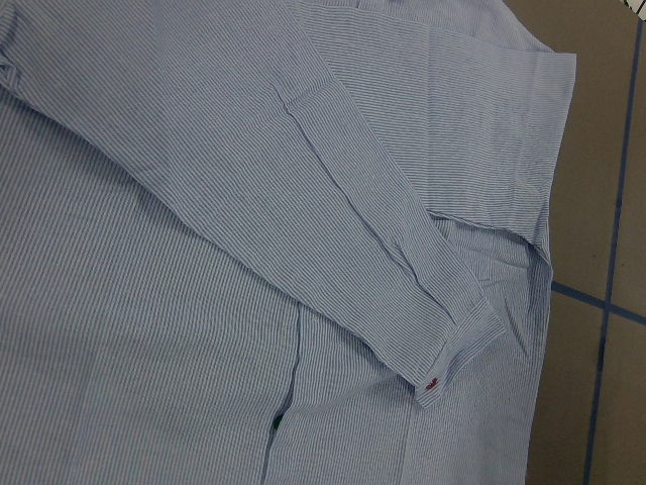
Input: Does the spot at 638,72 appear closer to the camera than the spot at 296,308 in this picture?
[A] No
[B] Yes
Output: A
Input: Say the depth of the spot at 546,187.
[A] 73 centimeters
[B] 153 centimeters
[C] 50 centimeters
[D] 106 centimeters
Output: C
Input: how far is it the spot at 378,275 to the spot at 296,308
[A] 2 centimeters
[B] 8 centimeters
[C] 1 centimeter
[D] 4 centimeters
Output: B
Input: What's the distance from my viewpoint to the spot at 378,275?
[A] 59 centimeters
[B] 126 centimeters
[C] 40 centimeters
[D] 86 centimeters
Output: C
